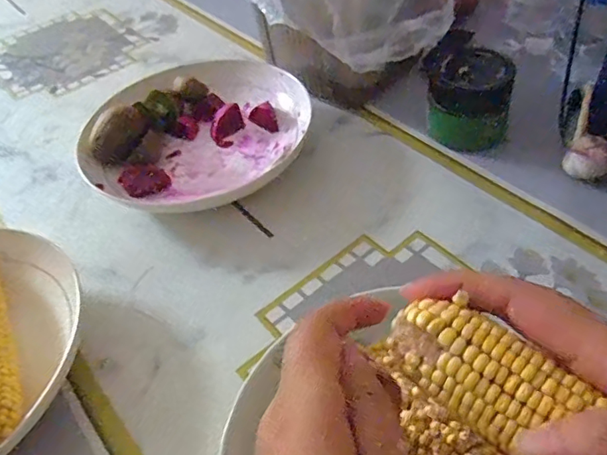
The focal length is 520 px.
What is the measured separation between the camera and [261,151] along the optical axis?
0.48 metres

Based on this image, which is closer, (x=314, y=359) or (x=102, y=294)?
(x=314, y=359)

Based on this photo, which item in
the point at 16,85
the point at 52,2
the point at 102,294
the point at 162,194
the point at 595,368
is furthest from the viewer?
the point at 52,2

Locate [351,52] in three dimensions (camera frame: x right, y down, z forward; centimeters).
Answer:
(4.1, -15.1, 44.6)

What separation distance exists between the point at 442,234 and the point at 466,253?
0.99 inches

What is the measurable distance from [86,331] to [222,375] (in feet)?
0.36

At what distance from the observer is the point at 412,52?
1.431ft

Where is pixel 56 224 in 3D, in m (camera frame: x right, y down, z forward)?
(-0.210, -0.003, 0.462)

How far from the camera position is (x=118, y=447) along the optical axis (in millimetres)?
326

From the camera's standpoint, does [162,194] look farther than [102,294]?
Yes

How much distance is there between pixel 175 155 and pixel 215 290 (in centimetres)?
15.9

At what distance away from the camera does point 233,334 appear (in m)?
0.37

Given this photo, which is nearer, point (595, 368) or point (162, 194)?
point (595, 368)

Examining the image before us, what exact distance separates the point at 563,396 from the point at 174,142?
41.0 centimetres

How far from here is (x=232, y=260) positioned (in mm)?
412

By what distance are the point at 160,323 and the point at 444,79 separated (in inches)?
12.15

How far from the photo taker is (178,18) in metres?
0.71

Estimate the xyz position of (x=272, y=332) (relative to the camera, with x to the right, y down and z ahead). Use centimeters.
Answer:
(-2.1, 7.3, 36.4)

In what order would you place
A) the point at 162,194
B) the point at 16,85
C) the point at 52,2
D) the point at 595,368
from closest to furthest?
the point at 595,368, the point at 162,194, the point at 16,85, the point at 52,2

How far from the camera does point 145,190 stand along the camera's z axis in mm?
461

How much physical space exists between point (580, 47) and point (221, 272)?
0.39 metres

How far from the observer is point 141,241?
437 mm

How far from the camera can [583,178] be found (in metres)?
0.41
